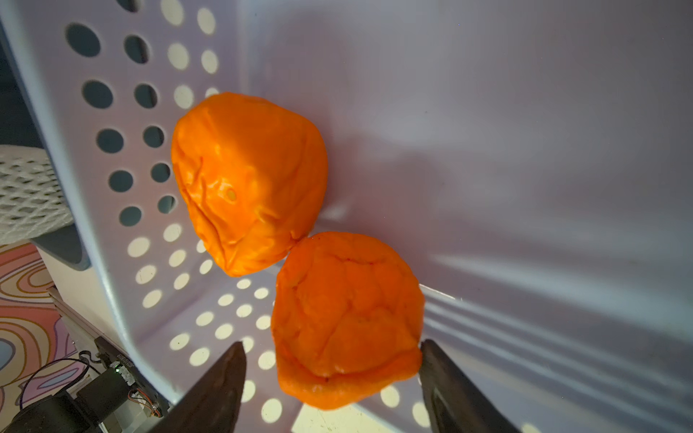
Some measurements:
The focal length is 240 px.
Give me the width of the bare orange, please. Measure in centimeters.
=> roughly 5.8 cm
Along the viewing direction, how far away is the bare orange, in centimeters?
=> roughly 8.7 cm
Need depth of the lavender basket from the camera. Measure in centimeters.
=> roughly 9.0 cm
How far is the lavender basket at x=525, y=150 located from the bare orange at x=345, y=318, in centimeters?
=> roughly 8.9 cm
